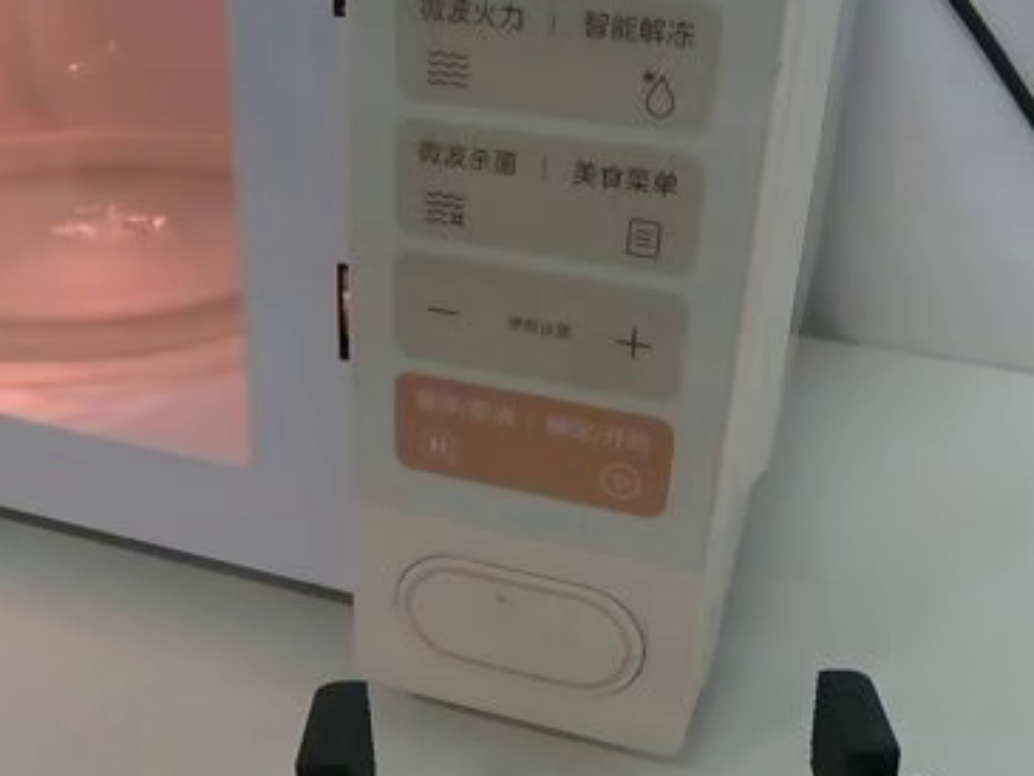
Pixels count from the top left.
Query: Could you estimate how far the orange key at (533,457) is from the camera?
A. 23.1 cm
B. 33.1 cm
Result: A. 23.1 cm
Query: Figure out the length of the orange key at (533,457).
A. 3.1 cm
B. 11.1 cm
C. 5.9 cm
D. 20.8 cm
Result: C. 5.9 cm
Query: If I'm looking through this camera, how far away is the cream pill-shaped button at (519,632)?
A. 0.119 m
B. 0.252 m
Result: B. 0.252 m
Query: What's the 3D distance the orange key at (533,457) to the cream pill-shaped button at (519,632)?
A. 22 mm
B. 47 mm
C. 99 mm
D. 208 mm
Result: B. 47 mm
